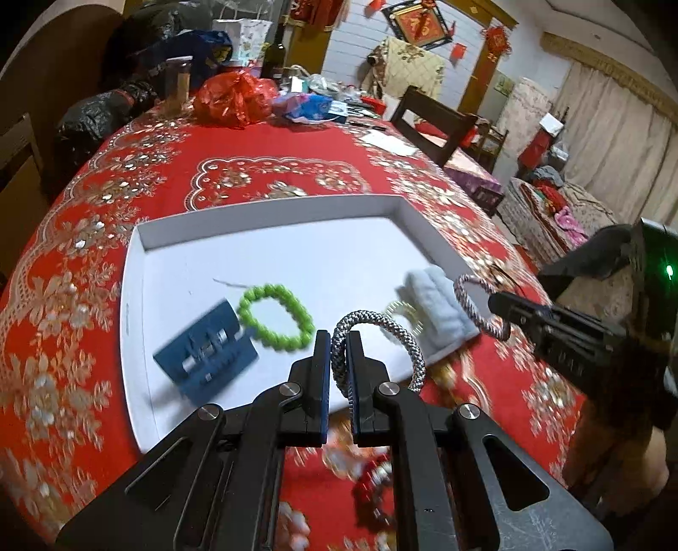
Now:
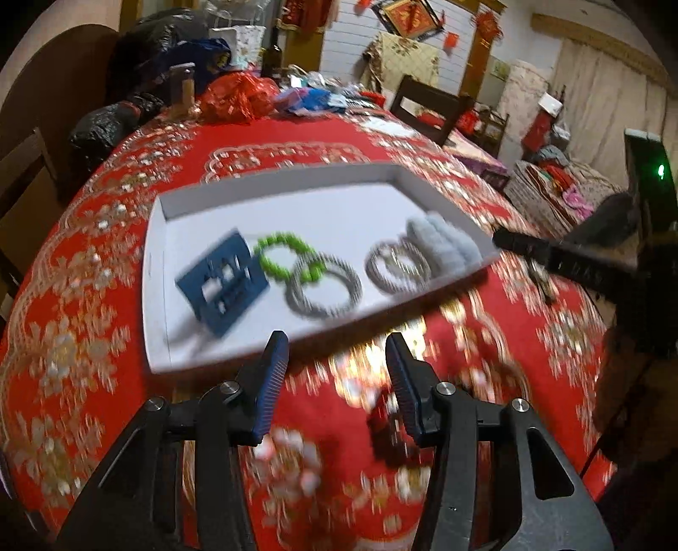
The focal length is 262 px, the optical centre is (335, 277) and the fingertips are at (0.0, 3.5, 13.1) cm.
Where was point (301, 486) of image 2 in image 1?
[291, 546]
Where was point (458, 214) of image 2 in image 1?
[458, 262]
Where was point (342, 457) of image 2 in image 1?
[328, 523]
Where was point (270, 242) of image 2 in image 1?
[257, 296]
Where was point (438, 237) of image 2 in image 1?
[437, 296]
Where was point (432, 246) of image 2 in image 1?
[431, 307]
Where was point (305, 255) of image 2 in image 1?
[296, 314]
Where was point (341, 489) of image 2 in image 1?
[326, 548]
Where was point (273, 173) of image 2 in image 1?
[264, 202]
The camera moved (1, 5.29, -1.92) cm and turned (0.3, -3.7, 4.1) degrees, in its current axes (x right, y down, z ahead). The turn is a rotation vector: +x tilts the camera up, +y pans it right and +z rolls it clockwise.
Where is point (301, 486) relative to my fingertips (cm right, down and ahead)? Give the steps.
Same point in image 1: (291, 546)
Lens distortion: too large to triangulate
Depth by eye ≈ 11.8 cm
Right of the camera ≈ -2.0 cm
Down from the camera ≈ 12.5 cm
Offset = (right, down, depth) − fingertips = (-2.0, 12.5, 11.8) − (0.0, 3.5, 13.1) = (-2.0, 9.0, -1.3) cm
Between the fingers? no
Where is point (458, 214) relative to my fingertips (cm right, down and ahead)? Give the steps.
Same point in image 1: (458, 262)
Lens distortion: too large to triangulate
Depth by eye ≈ 29.7 cm
Right of the camera ≈ 15.6 cm
Down from the camera ≈ -8.0 cm
Offset = (right, down, depth) − fingertips = (15.6, -8.0, 29.7) − (0.0, 3.5, 13.1) = (15.6, -11.5, 16.6) cm
Between the fingers? no
